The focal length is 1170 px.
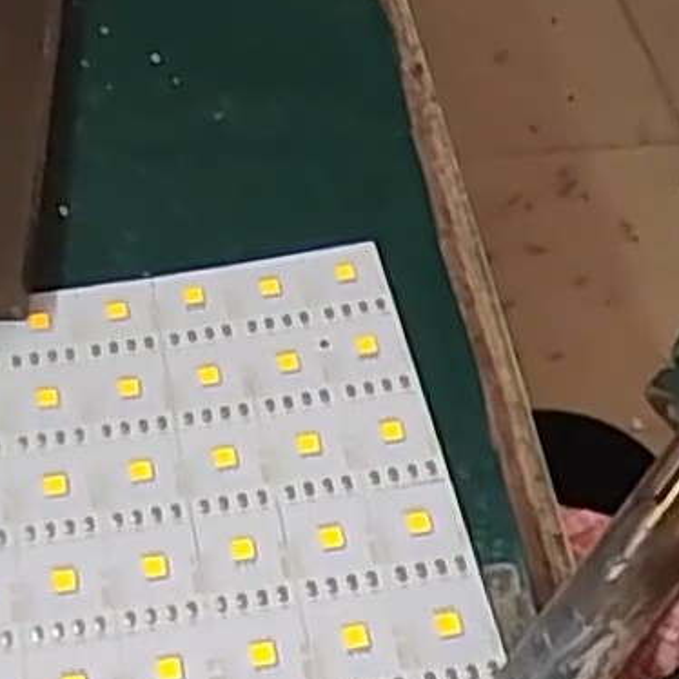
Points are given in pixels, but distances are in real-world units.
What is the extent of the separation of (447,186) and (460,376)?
0.288 feet

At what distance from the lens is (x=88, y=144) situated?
322 millimetres

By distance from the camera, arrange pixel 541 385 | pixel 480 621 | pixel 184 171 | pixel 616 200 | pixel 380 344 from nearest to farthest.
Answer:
pixel 480 621, pixel 380 344, pixel 184 171, pixel 541 385, pixel 616 200

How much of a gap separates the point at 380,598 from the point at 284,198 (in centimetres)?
11.9

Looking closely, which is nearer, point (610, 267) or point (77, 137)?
point (77, 137)

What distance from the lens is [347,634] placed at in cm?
24.0

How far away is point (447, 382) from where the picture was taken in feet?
0.930

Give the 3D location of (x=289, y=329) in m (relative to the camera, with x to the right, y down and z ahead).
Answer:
(-0.012, -0.002, 0.287)

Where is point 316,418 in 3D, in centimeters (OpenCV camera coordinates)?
(-0.5, 1.8, 27.2)

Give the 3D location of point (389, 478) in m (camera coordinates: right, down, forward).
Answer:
(0.011, 0.031, 0.264)

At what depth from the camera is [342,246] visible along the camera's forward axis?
0.302 meters

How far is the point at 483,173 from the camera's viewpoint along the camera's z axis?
4.674 ft

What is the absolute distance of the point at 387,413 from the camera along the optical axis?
0.895 feet

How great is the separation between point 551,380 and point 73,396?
1.087 metres

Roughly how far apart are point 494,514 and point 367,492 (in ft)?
0.093

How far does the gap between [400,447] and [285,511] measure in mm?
31

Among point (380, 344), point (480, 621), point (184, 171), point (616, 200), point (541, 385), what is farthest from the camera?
point (616, 200)

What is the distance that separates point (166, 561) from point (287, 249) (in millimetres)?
92

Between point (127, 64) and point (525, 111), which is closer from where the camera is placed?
point (127, 64)

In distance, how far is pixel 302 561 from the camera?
0.820 feet

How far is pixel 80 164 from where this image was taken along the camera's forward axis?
12.49 inches

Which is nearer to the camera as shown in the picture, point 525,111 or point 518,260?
point 518,260

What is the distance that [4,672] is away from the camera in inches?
9.05
